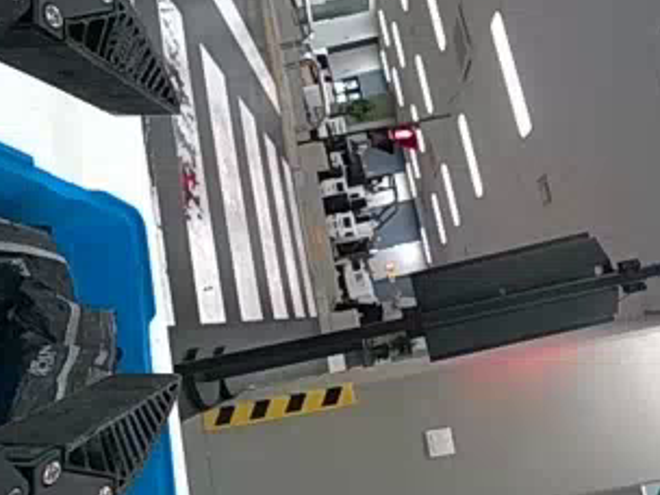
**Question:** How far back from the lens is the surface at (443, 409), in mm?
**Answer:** 2322

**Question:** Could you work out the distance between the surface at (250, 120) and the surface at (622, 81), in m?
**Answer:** 3.469

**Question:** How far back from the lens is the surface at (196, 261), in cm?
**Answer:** 284.9

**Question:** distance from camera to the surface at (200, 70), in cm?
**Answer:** 368.0

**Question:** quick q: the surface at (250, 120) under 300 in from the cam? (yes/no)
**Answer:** yes

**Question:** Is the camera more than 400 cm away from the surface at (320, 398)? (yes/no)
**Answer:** no

